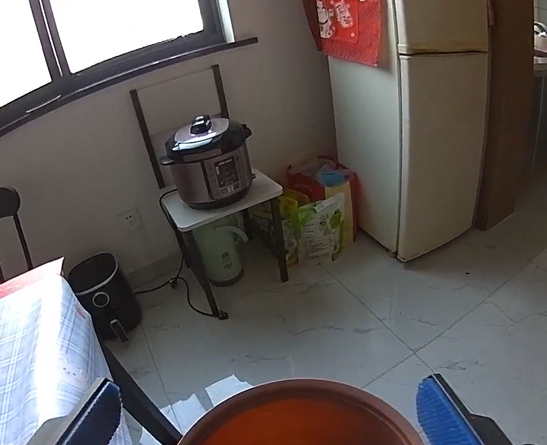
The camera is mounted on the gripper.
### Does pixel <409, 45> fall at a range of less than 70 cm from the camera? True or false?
false

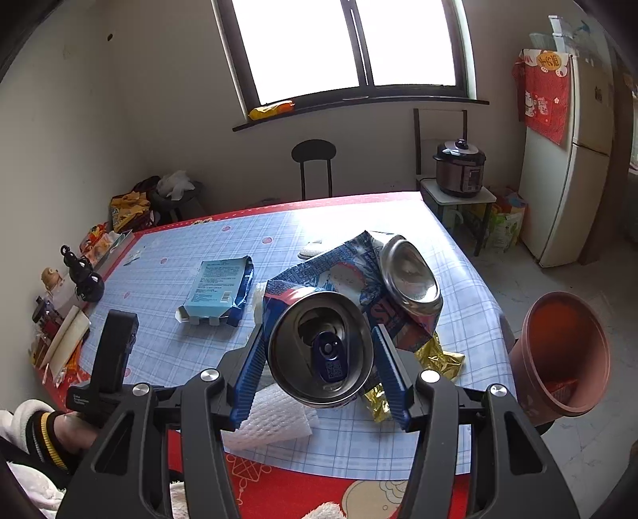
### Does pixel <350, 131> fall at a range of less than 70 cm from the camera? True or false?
false

